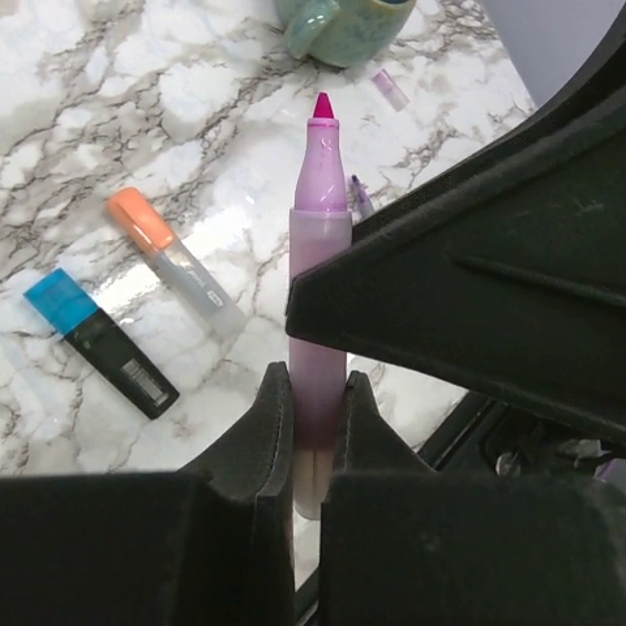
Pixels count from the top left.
**Question:** After the orange pen cap at (131, 209) and the pink-purple marker at (318, 218) trade places, the orange pen cap at (131, 209) ends up on which side of where it started in the image, left or right?
**Answer:** Right

**Question:** Which direction, left or right in the image, do you nudge the orange pen cap at (131, 209) to move it nearer the pink-purple marker at (318, 218)?
**Answer:** Right

**Question:** Suppose a person claims the orange pen cap at (131, 209) is closer to the lens than the pink-purple marker at (318, 218). Is that person wrong or right?
**Answer:** Wrong

